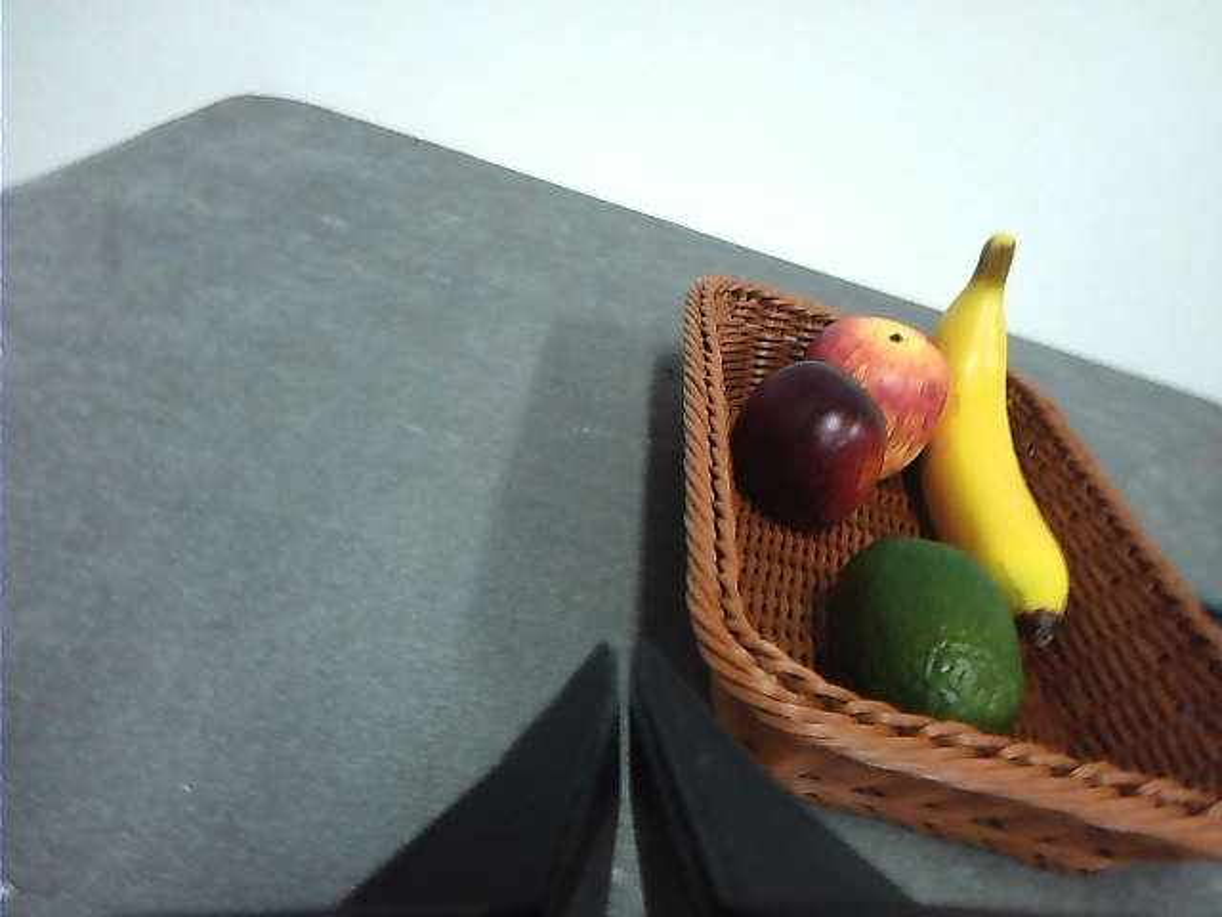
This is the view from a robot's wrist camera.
### To pick up the dark red-purple fruit at [808, 440], how wide is it across (centimetres)?
6.1 cm

### Can you tell me whether the brown wicker basket at [1104, 778] or the dark red-purple fruit at [808, 440] is closer to the camera?
It looks like the brown wicker basket is nearer.

